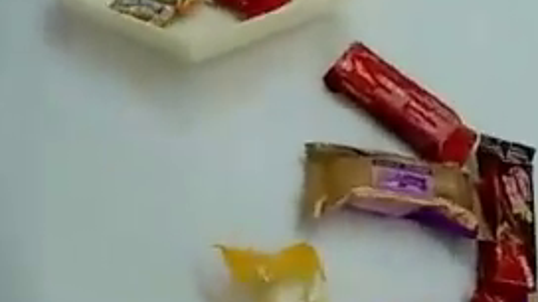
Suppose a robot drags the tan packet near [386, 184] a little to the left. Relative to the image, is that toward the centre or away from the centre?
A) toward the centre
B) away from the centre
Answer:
A
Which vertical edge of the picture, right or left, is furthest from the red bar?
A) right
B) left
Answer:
B
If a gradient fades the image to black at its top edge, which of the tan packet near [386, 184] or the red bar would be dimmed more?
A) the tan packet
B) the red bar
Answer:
B
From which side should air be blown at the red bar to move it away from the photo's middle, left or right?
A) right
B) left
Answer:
B
